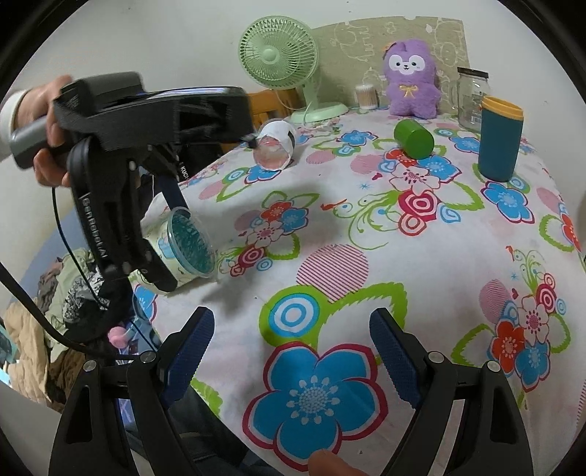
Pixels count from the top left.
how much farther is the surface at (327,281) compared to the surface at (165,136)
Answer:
My estimate is 9.3cm.
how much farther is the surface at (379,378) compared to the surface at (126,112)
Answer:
My estimate is 4.4cm.
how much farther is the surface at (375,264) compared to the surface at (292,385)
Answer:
My estimate is 4.8cm.
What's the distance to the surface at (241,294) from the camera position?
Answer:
19.2cm from the camera.
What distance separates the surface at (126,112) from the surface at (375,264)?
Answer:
I get 19.5cm.
